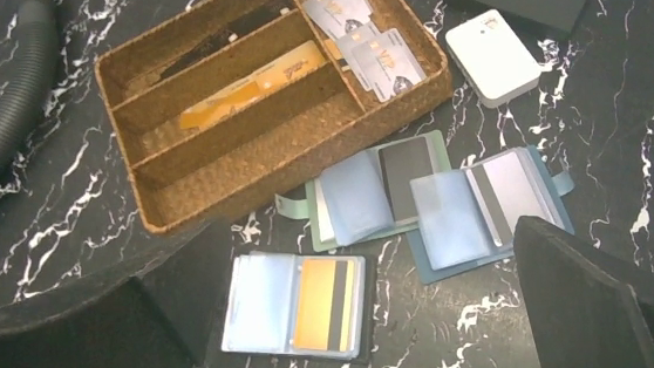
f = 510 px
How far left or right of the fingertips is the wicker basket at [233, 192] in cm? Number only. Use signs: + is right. -13.8
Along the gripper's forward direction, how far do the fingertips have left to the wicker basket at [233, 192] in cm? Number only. 22.0
